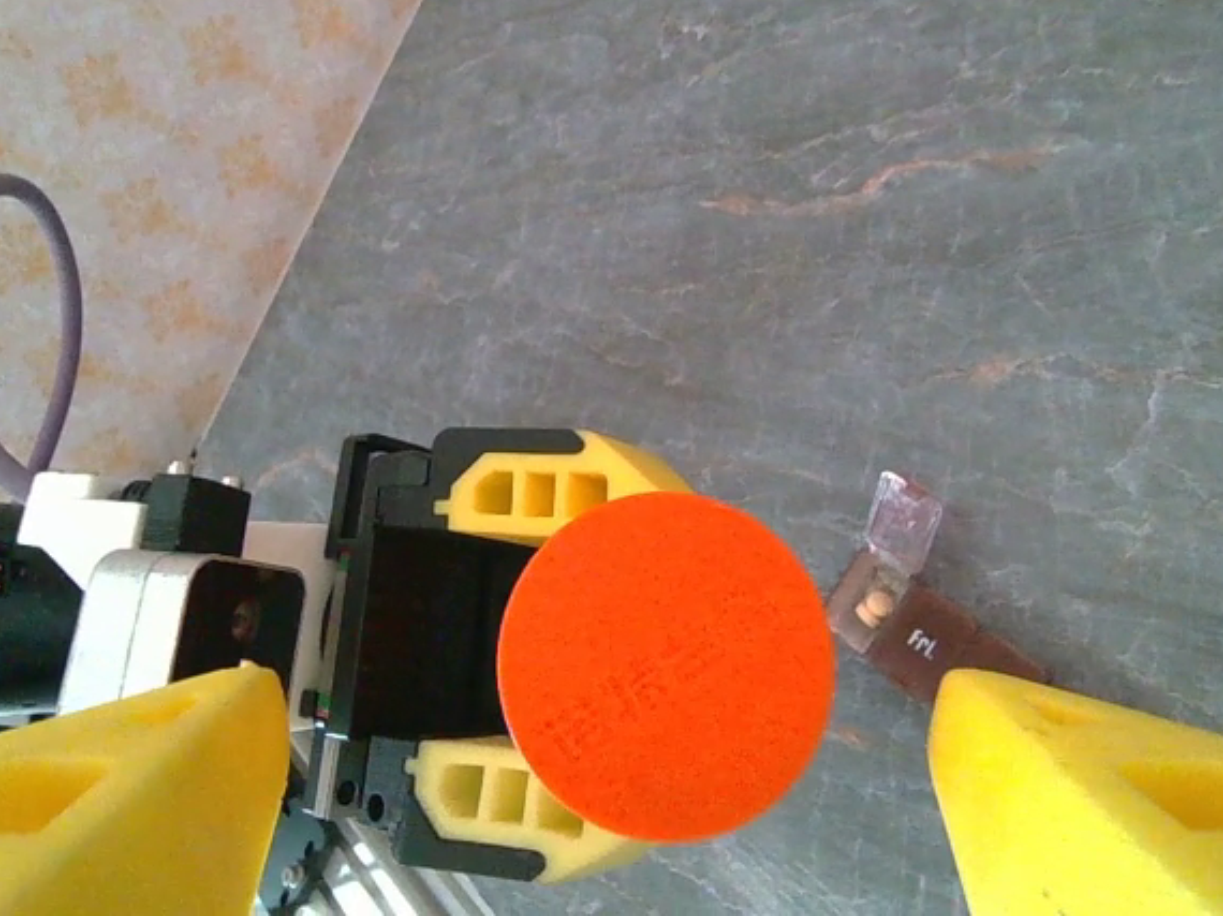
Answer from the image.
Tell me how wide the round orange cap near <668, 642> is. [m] Close to 0.049 m.
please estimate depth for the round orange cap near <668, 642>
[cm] That's 12.2 cm.
